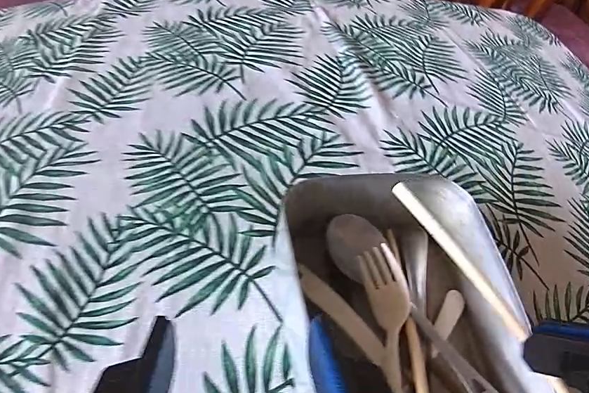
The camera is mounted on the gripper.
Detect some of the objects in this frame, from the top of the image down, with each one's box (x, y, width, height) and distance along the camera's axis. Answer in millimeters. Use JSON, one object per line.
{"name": "metal spoon", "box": [400, 228, 29, 83], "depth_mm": 274}
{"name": "wooden fork", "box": [358, 244, 53, 143], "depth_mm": 230}

